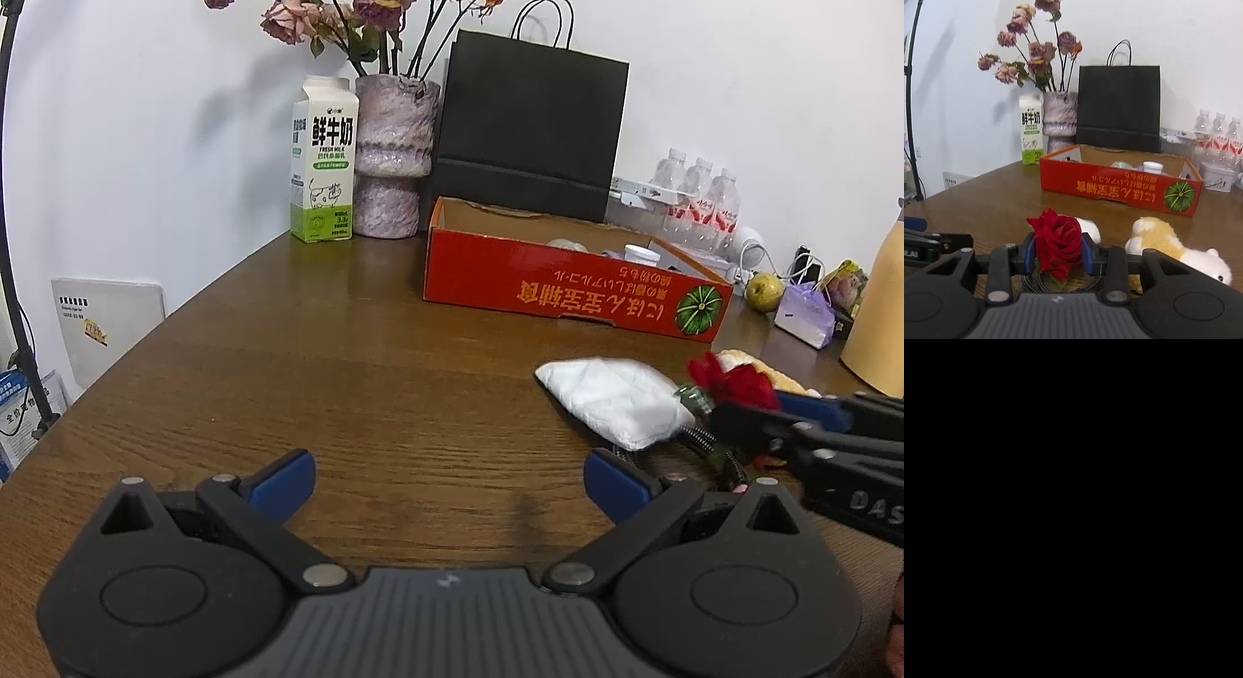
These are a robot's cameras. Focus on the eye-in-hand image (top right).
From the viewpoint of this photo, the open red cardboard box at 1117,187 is 14.5 inches away.
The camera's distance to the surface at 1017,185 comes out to 18.5 inches.
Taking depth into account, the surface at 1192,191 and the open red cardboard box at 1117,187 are 5.5 inches apart.
